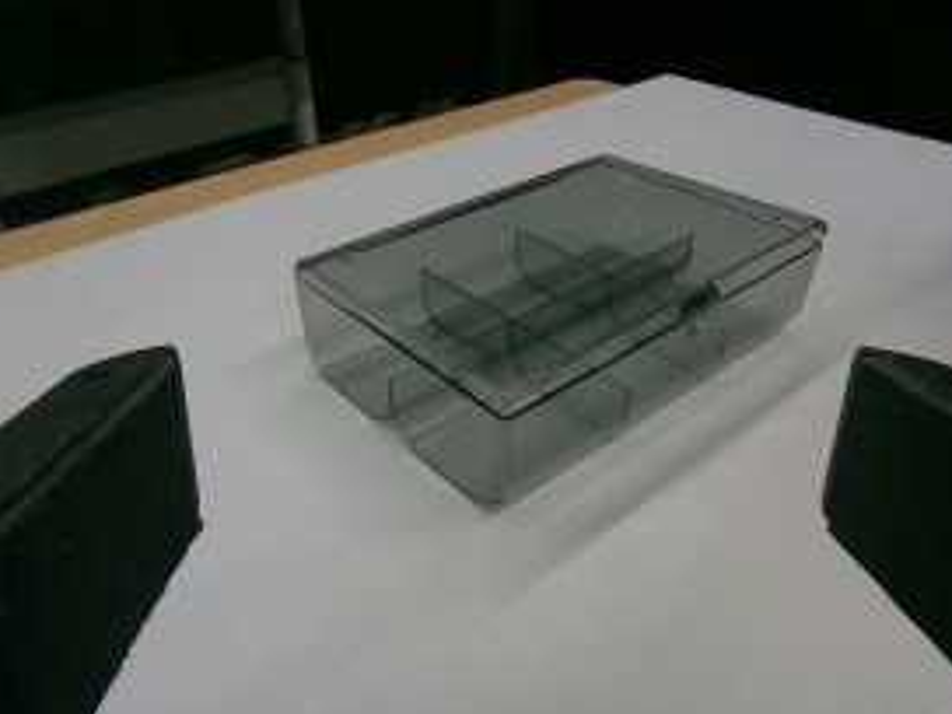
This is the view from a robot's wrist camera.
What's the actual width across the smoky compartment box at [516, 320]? around 20.5cm
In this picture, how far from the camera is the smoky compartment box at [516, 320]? around 30.4cm
